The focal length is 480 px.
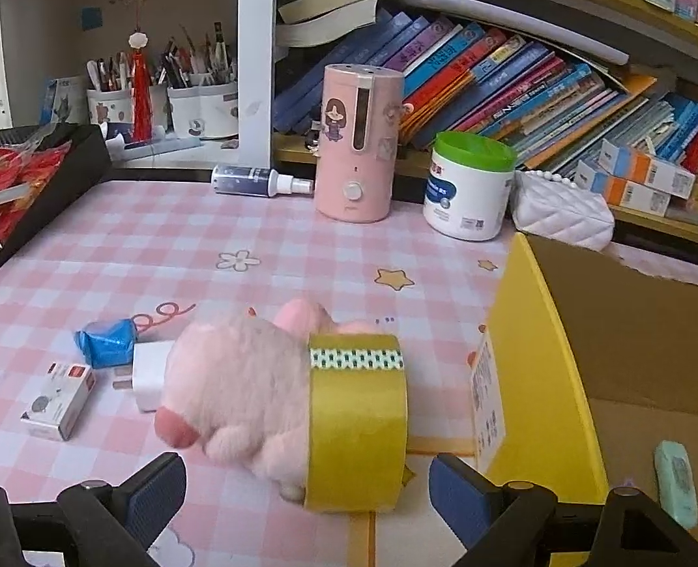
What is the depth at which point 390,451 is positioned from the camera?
0.660 feet

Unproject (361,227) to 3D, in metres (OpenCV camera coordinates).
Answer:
(0.014, -0.061, 0.526)

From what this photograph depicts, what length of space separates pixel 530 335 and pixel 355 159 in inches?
12.40

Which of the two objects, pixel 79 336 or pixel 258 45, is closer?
pixel 79 336

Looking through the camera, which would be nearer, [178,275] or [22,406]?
[22,406]

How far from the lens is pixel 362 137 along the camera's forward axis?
1.560ft

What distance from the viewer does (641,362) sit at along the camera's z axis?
1.009 feet

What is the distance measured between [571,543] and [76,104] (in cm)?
88.7

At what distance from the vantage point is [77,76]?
68.5 centimetres

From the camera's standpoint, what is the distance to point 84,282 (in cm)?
39.2

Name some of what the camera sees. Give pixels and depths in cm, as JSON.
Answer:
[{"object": "soft pink toy", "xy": [244, 394], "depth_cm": 21.0}, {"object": "yellow cardboard box", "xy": [538, 329], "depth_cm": 21.6}, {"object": "checked tablecloth", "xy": [74, 251], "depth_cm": 43.6}, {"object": "white charger", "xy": [146, 378], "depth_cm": 27.3}, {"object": "pale green packet", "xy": [678, 489], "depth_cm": 24.2}, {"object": "small white box", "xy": [58, 407], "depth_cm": 25.2}]

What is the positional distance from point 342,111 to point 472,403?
310 millimetres

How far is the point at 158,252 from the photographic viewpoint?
17.47 inches

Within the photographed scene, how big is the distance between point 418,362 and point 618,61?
54.0 centimetres

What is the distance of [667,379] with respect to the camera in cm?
31.3

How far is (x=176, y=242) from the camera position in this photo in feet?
1.520

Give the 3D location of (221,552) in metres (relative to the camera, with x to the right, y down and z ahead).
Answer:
(-0.062, 0.132, 0.209)

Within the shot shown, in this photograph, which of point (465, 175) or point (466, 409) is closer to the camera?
point (466, 409)
